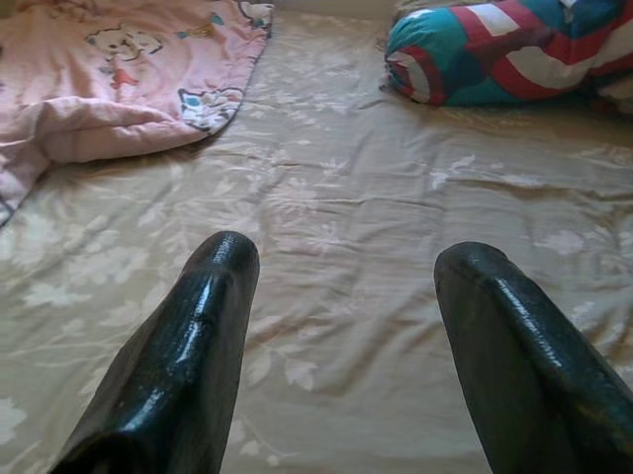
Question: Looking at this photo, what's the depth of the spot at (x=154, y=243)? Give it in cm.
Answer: Around 53.3 centimeters

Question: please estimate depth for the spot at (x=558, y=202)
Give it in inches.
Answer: Around 26.6 inches

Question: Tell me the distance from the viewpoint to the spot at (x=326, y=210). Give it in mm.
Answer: Around 616 millimeters

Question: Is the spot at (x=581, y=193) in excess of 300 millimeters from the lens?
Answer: Yes

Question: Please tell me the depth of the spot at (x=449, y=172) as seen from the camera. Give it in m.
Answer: Around 0.718 meters

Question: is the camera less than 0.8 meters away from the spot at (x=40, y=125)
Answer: Yes

